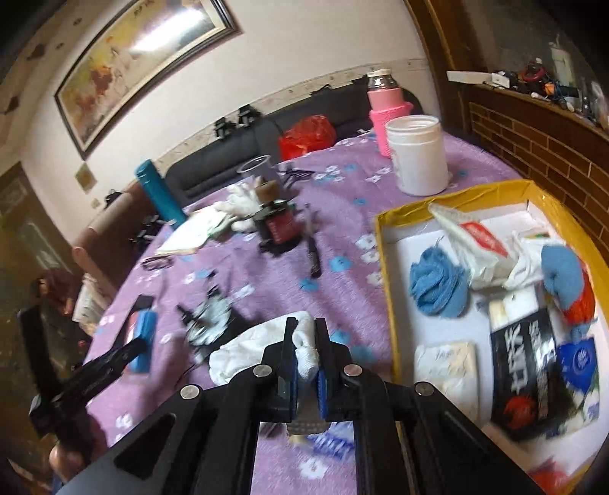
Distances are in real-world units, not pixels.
The straight-line distance between the point at column 182, row 379 and the point at column 134, row 250 is 1.47 m.
The straight-line distance between the point at column 124, row 269 and the point at column 138, row 125 is 1.20 m.
The straight-line distance between the point at column 186, row 137 and the point at column 291, row 385 is 1.94 m.
The point at column 291, row 385 has a depth from the camera of 0.08 m.
In this image, the depth of the point at column 372, row 384 is roughly 0.07 m.
From the lens, the point at column 124, row 269 is about 1.21 m away.
In the comparison between the point at column 182, row 379 and the point at column 138, row 125, the closer to the camera is the point at column 182, row 379.
The distance from the camera to the point at column 186, row 137 comes out to 1.47 m.
